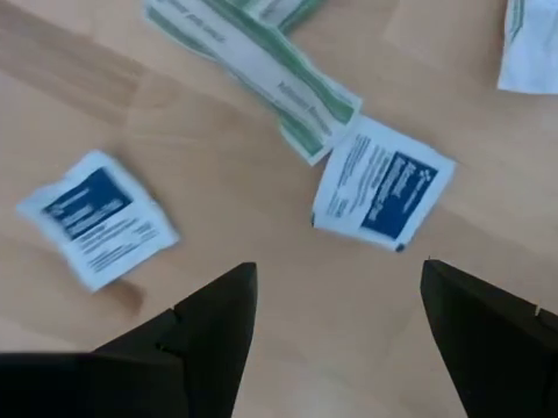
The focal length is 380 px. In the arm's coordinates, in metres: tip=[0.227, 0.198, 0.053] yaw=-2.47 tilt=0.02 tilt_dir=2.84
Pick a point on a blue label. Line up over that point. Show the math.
Blue label: at (380, 193)
Where the gripper would land: (330, 213)
Offset right in the image ≈ 0.022 m
Offset up in the image ≈ 0.007 m
Image right, in the arm's axes = (cos(yaw), sin(yaw)) = (cos(-2.47), sin(-2.47)) = (-0.783, -0.622)
Image up, in the arm's axes = (-sin(yaw), cos(yaw)) = (0.622, -0.783)
Move = offset right × image right + offset up × image up = 0.022 × (-0.783, -0.622) + 0.007 × (0.622, -0.783) = (-0.013, -0.019) m
New position = tip + move = (0.227, 0.198) + (-0.013, -0.019) = (0.214, 0.179) m
Length of the move = √((-0.013)² + (-0.019)²) = 0.023 m
Lined up before moving (within 0.02 m)? 0.023 ≥ 0.02, so no
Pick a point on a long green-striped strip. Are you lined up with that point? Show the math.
Long green-striped strip: at (278, 81)
Where the gripper would land: (330, 213)
Offset right in the image ≈ -0.019 m
Offset up in the image ≈ 0.051 m
Image right, in the arm's axes = (cos(yaw), sin(yaw)) = (cos(-2.47), sin(-2.47)) = (-0.783, -0.622)
Image up, in the arm's axes = (-sin(yaw), cos(yaw)) = (0.622, -0.783)
Move = offset right × image right + offset up × image up = -0.019 × (-0.783, -0.622) + 0.051 × (0.622, -0.783) = (0.047, -0.028) m
New position = tip + move = (0.227, 0.198) + (0.047, -0.028) = (0.274, 0.170) m
Length of the move = √(0.047² + (-0.028)²) = 0.055 m
Lined up (within 0.02 m)? 0.055 ≥ 0.02, so no
